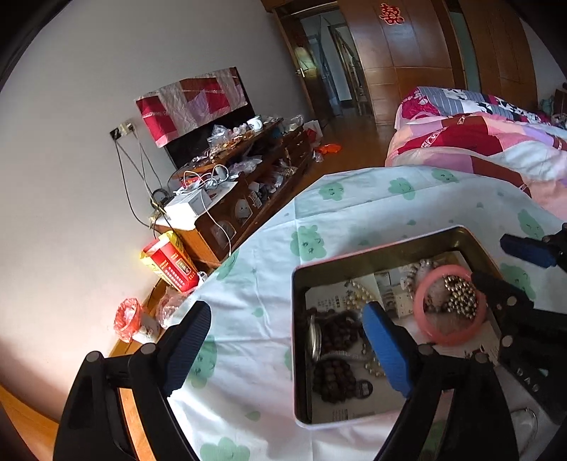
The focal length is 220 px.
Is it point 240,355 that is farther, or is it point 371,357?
point 240,355

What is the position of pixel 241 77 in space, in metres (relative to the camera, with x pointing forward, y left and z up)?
(1.548, 0.408, 1.540)

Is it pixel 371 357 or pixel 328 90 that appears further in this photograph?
pixel 328 90

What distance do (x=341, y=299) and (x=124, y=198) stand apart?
1.314 metres

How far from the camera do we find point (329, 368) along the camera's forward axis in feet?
0.496

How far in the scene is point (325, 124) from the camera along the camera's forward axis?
10.000ft

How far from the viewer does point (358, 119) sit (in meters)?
3.065

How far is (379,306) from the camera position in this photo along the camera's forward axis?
3.94 inches

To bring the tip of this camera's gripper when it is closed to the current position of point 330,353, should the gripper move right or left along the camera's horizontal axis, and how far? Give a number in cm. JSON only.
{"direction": "right", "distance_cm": 3.5}

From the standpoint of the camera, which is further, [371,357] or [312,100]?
[312,100]

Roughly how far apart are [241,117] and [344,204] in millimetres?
1584

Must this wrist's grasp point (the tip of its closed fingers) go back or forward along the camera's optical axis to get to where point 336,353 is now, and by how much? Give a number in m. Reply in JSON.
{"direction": "forward", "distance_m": 0.021}

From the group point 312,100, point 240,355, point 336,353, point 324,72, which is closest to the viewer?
point 336,353

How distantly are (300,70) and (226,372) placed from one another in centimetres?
326.7

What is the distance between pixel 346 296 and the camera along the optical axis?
22.3 centimetres

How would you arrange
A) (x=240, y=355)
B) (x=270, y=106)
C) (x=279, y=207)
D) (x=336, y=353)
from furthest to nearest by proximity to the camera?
1. (x=270, y=106)
2. (x=279, y=207)
3. (x=240, y=355)
4. (x=336, y=353)

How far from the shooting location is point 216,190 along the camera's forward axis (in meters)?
1.114

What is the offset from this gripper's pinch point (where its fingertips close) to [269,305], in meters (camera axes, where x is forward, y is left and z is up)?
(0.111, 0.018, -0.035)

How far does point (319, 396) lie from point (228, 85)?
6.060 feet

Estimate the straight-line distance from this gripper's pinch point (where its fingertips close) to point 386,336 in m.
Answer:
0.067

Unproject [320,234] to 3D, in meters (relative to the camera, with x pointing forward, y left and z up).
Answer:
(0.302, -0.048, 0.013)

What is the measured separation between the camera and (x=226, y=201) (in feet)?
3.720

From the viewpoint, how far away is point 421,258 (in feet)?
0.705

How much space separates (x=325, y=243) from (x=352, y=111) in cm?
443.5

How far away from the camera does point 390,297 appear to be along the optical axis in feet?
0.667

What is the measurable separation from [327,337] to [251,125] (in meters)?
1.475

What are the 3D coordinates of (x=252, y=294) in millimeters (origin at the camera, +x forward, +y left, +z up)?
(259, 41, -61)
